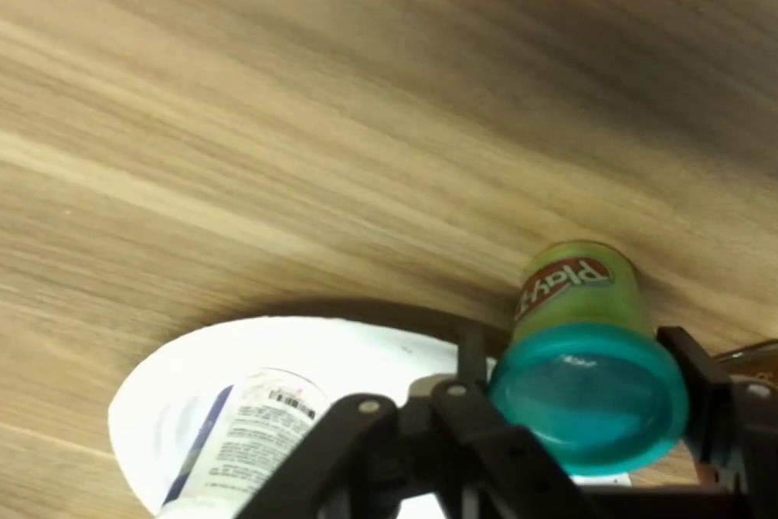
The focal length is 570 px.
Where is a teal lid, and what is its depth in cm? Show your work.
Position in the image: (588, 385)
Opposite edges: (530, 336), (665, 453)
Size in pixels = √((665 − 530)² + (453 − 336)²) = 179 px
True size ≈ 4.7 cm
Depth = focal length × true size / size in pixels = 570 × 4.7 / 179 = 15.0 cm
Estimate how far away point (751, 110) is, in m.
0.151
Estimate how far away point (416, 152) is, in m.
0.167
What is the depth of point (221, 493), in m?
0.180
